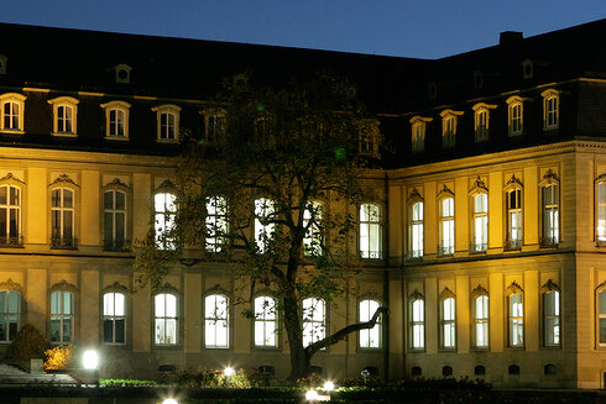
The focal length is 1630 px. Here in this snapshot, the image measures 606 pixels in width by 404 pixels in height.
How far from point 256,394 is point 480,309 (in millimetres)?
26829

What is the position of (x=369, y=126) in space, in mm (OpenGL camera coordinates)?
(2089, 2387, -51904)

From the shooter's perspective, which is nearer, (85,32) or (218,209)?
(218,209)

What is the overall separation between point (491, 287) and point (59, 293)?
17.5 m

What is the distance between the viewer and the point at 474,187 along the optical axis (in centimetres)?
6702

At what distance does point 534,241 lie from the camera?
208ft

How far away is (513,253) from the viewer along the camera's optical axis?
211ft

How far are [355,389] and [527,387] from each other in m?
21.2

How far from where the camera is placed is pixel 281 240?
165 feet

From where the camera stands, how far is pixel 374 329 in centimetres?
7159

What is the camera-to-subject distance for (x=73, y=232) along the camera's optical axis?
66824mm

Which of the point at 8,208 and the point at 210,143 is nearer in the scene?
the point at 210,143

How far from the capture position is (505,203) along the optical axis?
214ft

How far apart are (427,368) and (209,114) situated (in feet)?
46.3

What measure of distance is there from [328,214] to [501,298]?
1570 centimetres

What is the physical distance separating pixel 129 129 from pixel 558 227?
1821 cm

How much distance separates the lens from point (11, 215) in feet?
216

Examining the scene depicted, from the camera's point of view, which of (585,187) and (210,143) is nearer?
(210,143)

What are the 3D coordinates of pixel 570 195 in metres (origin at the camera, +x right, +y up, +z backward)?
(10.02, 0.22, -61.73)

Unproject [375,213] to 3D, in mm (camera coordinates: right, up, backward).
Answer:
(3172, -493, -71920)

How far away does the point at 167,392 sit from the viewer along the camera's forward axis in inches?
1618
